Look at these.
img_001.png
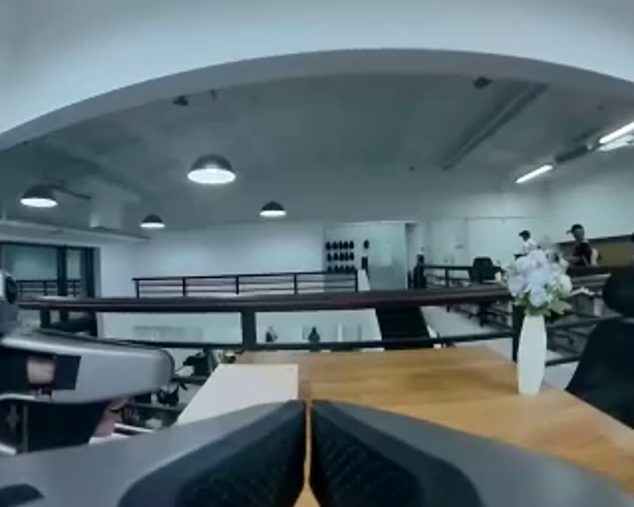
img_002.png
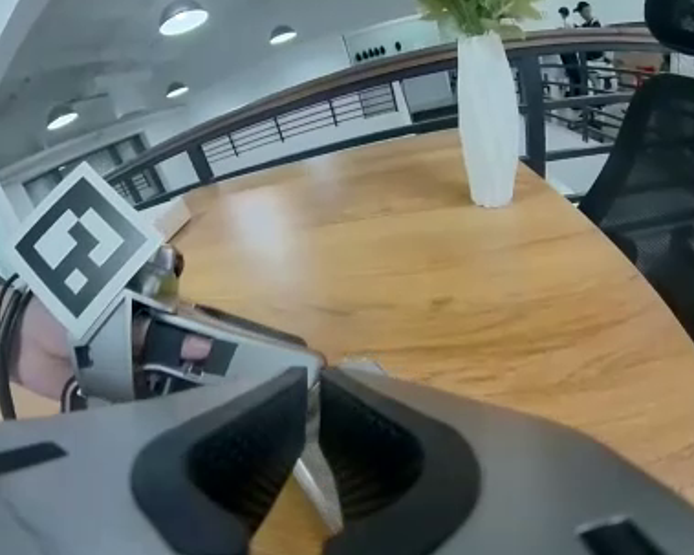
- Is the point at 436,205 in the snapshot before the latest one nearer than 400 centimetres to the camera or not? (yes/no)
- no
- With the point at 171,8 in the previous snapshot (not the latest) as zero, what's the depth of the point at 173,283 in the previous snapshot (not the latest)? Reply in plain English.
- Taking the point at 171,8 in the previous snapshot (not the latest) as the reference, the point at 173,283 in the previous snapshot (not the latest) is farther away by 533.7 centimetres.
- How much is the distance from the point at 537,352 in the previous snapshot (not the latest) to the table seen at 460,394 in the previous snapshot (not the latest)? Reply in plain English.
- The 3D distance between the point at 537,352 in the previous snapshot (not the latest) and the table seen at 460,394 in the previous snapshot (not the latest) comes to 23.1 centimetres.
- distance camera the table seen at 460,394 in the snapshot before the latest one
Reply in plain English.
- The depth of the table seen at 460,394 in the snapshot before the latest one is 72.3 centimetres.
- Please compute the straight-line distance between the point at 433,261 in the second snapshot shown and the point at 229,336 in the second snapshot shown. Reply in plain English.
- Between the point at 433,261 in the second snapshot shown and the point at 229,336 in the second snapshot shown, the distance is 22.4 centimetres.
